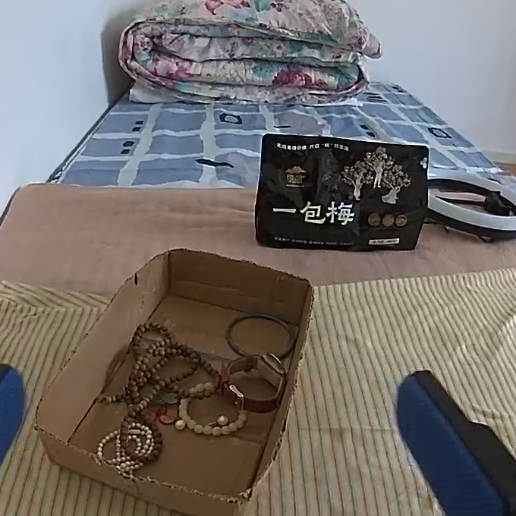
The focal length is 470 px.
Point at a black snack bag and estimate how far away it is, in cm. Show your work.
Pixel: (357, 195)
Edge pixels: (339, 248), (345, 139)
Size in pixels = sqrt((345 - 339)^2 + (248 - 139)^2) = 109 px
Physical size: about 14.7 cm
Depth = focal length * physical size / size in pixels = 470 * 14.7 / 109 = 63.4 cm
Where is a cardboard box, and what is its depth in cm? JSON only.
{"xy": [206, 479], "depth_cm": 33.1}
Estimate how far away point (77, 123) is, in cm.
104.6
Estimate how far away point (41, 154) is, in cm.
83.7
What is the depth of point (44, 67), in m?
0.812
